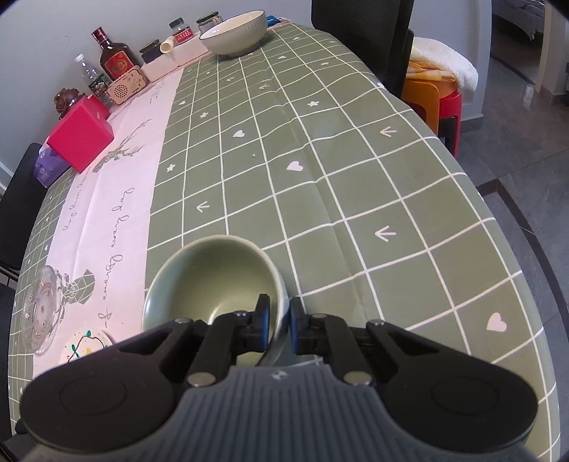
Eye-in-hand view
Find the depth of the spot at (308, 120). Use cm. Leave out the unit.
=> 27.2
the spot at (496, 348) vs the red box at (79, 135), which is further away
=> red box at (79, 135)
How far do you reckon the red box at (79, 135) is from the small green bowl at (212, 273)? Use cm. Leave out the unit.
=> 50.2
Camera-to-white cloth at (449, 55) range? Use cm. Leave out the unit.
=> 47.4
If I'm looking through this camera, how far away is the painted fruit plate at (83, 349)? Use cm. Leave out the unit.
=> 21.7
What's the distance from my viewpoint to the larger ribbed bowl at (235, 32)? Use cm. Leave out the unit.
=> 38.7
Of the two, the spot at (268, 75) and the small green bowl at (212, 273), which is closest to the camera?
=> small green bowl at (212, 273)
